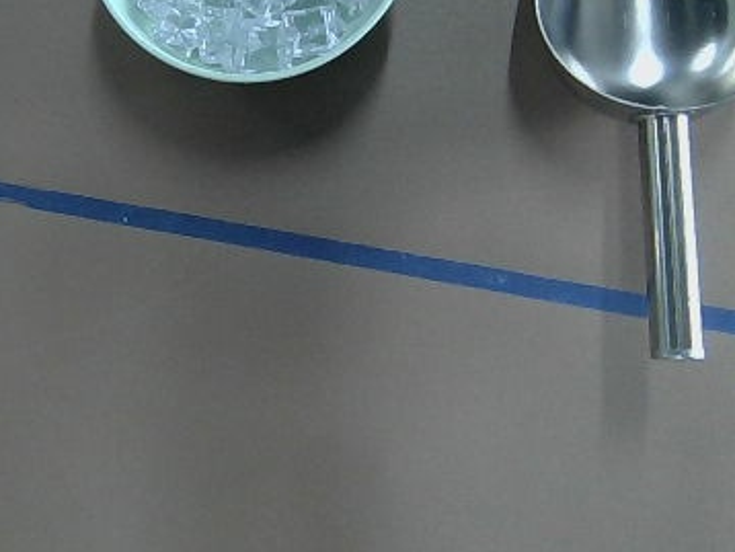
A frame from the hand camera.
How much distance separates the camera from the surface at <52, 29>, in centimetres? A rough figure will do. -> 42 cm.
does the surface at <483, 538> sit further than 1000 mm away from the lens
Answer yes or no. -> No.
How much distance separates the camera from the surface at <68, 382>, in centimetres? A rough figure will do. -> About 42 cm from the camera.
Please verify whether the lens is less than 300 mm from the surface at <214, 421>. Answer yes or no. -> No.
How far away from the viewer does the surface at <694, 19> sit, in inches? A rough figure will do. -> Around 16 in.
